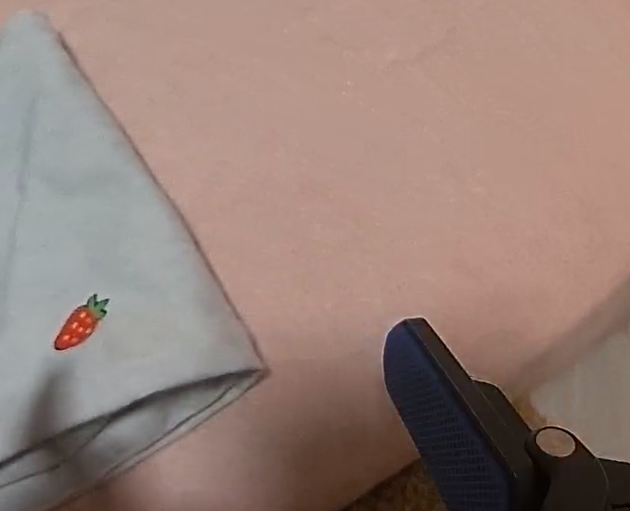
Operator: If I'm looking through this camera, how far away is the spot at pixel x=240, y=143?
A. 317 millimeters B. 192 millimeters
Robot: B
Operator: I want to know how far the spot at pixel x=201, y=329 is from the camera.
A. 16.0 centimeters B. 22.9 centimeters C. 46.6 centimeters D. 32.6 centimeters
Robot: A
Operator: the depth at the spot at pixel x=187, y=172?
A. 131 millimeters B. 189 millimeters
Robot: B
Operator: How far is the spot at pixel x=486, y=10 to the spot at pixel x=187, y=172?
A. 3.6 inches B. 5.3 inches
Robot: B
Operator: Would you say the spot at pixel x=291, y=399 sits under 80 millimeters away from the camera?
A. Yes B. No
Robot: B
